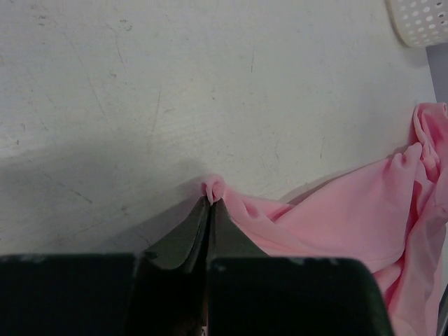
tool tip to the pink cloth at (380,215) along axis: 6cm
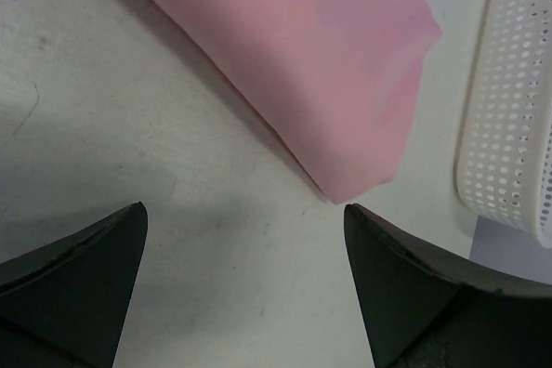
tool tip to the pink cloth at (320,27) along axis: 7cm
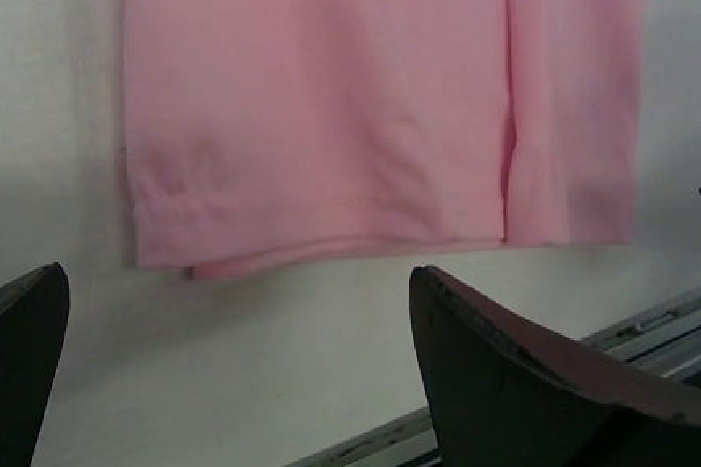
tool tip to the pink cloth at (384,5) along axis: 12cm
